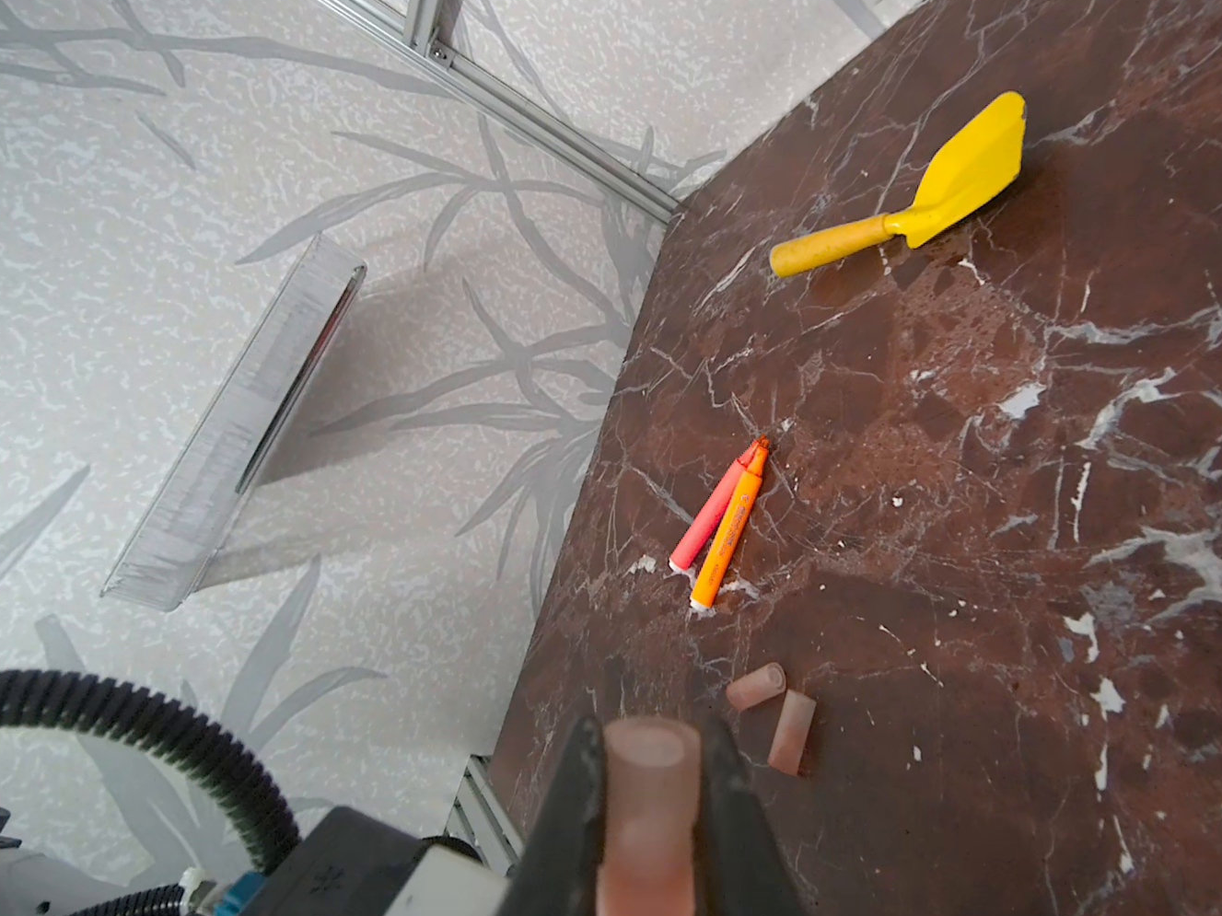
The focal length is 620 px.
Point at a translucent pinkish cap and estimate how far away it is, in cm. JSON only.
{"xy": [648, 827], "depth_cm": 7.1}
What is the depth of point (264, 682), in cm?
65.3
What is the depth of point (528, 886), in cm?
6.3
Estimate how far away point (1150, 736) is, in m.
0.208
